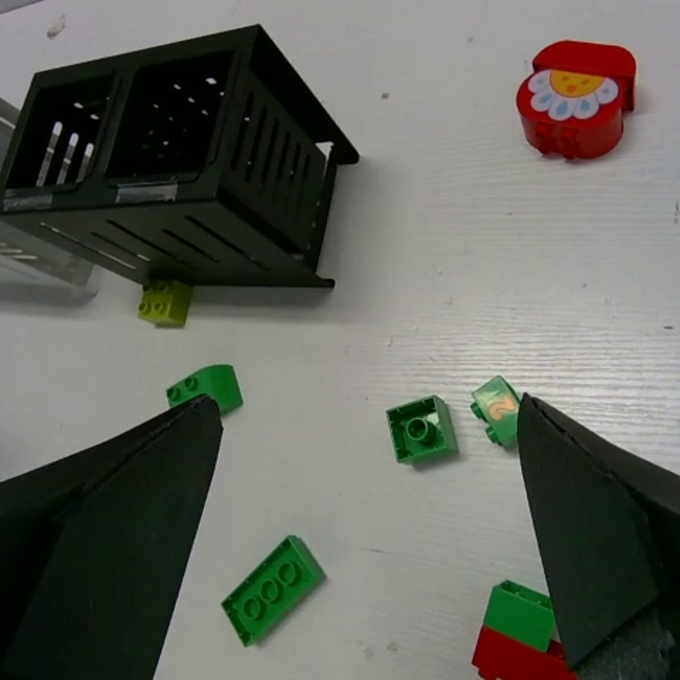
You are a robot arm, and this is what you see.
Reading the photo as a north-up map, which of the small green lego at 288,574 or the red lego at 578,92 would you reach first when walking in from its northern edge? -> The red lego.
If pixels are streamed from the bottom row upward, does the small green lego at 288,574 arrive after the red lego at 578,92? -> No.
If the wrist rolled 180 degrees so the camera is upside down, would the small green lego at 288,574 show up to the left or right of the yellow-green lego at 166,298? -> Left.
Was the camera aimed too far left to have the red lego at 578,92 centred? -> Yes.
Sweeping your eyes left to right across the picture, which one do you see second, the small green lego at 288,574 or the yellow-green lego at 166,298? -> The small green lego.
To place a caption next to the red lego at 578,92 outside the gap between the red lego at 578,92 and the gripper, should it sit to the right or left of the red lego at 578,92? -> Right.
